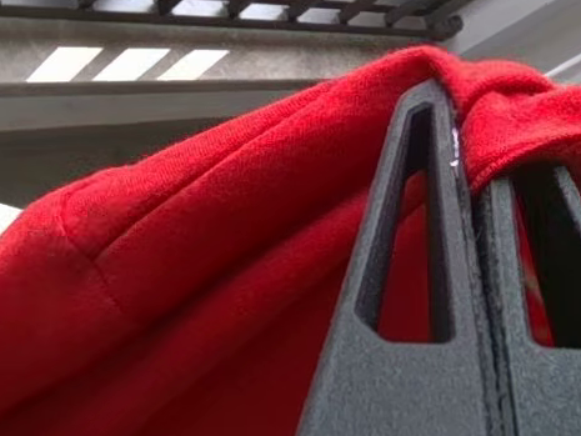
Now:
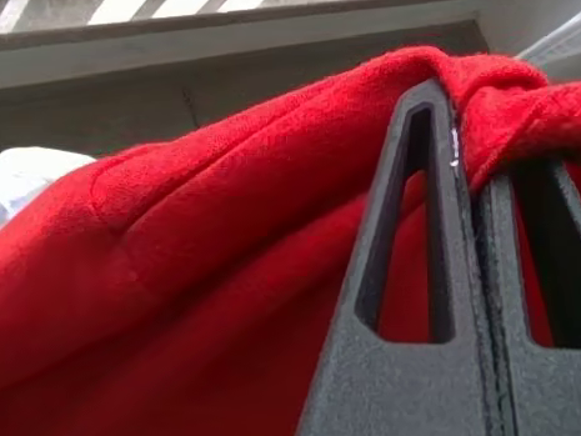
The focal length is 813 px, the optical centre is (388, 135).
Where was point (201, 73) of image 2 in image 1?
[136, 136]
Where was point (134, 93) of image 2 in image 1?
[67, 150]
